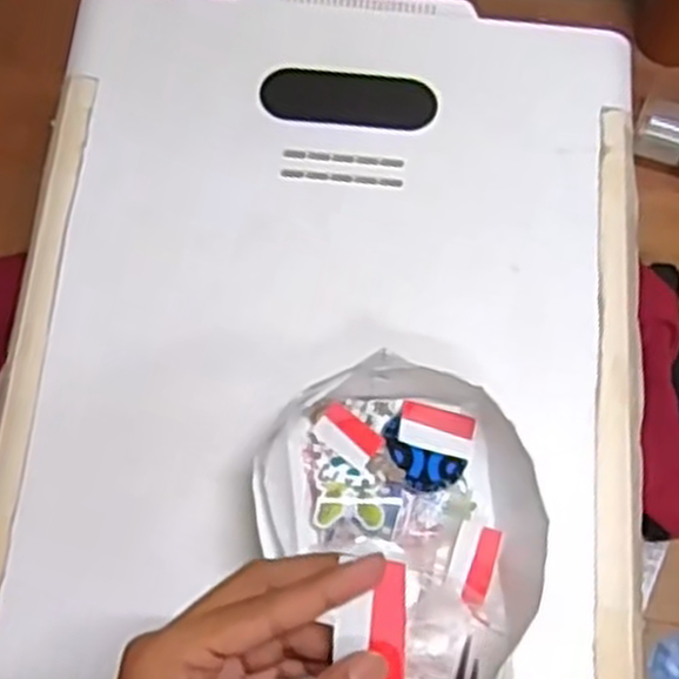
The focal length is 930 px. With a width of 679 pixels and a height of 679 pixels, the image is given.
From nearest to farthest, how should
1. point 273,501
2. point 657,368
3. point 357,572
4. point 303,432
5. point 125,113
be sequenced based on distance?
point 357,572 < point 273,501 < point 303,432 < point 125,113 < point 657,368

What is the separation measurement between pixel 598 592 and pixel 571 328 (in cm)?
16.6

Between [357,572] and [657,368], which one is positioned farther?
[657,368]

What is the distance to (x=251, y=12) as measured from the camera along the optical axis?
2.220 feet

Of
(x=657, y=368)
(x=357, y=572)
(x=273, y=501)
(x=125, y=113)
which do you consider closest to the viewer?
(x=357, y=572)

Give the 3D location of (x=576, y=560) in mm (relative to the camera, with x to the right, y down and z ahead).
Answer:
(142, 133, 554)

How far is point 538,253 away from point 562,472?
0.148 metres

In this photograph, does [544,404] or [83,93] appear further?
[83,93]

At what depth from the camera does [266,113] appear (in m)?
0.650

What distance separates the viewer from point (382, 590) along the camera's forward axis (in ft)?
1.174

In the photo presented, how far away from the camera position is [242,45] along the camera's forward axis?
0.664 m

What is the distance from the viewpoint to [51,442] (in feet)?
1.846

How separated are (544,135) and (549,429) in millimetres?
209

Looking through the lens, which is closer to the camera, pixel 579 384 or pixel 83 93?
pixel 579 384

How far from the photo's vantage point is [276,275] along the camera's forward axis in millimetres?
614

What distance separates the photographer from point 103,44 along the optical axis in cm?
66.1

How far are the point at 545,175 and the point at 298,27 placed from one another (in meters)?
0.205

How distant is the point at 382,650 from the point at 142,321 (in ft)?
1.016

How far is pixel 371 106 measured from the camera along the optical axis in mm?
654

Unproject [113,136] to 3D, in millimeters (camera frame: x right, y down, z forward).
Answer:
(-155, -139, 638)

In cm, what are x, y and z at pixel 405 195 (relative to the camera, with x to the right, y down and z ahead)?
(4.5, -9.7, 63.1)

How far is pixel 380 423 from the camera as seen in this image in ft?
1.853

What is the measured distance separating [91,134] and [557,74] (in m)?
0.328
